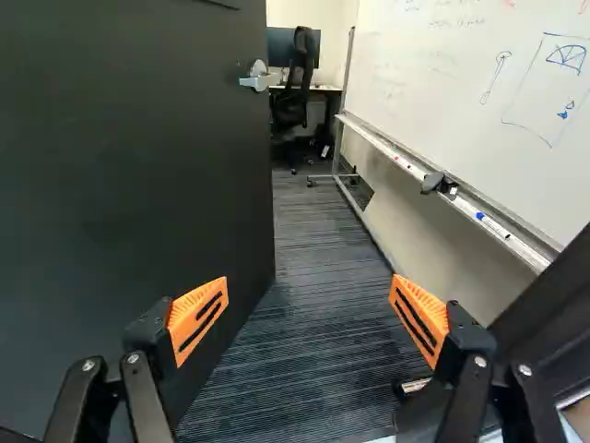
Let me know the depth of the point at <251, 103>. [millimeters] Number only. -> 701
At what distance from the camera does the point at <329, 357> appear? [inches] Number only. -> 39.0
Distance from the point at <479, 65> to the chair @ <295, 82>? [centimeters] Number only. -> 170.8
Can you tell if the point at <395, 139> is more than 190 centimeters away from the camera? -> no
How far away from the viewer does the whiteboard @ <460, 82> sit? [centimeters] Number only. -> 76.4
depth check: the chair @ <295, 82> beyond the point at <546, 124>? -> yes
